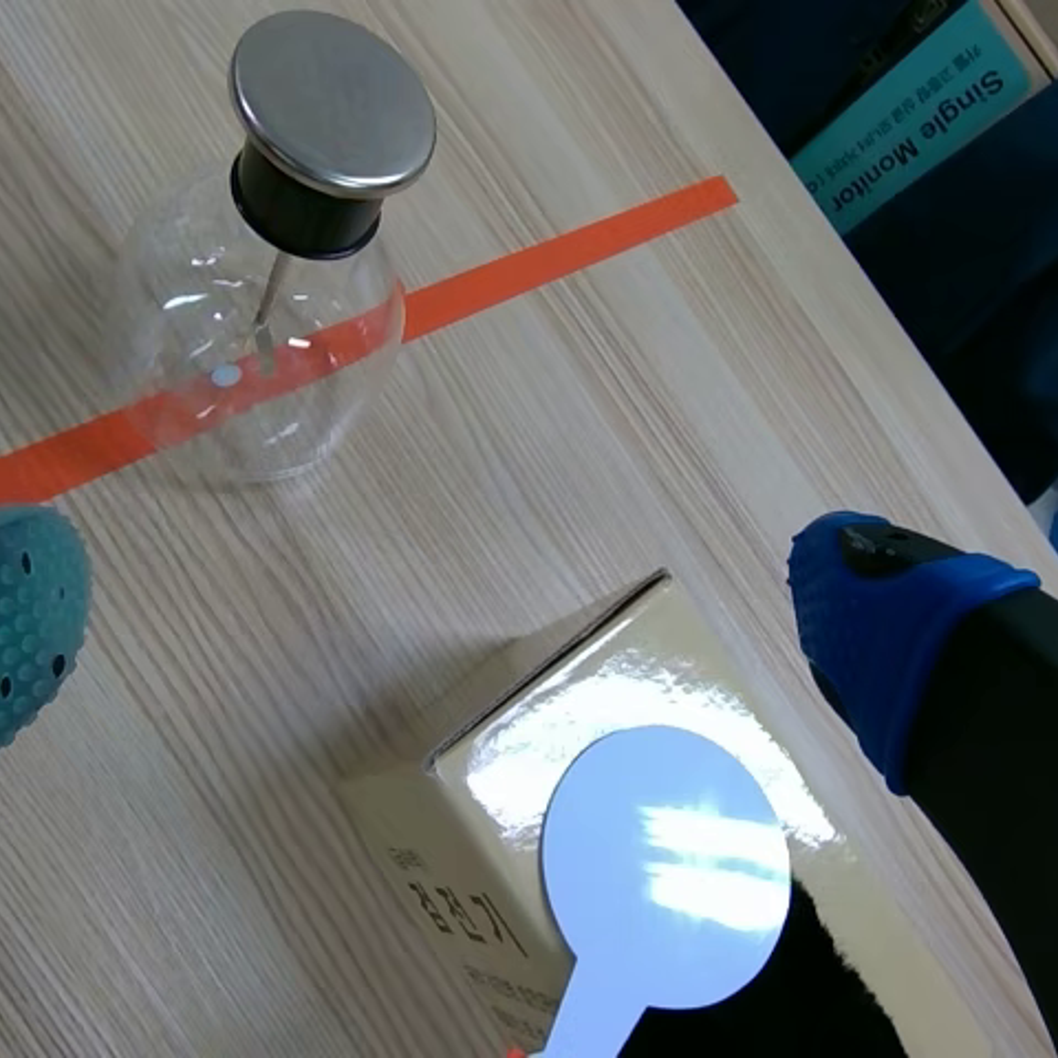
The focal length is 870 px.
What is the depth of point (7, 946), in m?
0.25
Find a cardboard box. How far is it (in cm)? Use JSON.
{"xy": [964, 65], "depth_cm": 49.8}
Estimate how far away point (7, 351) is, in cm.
30.6
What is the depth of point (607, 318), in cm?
42.5
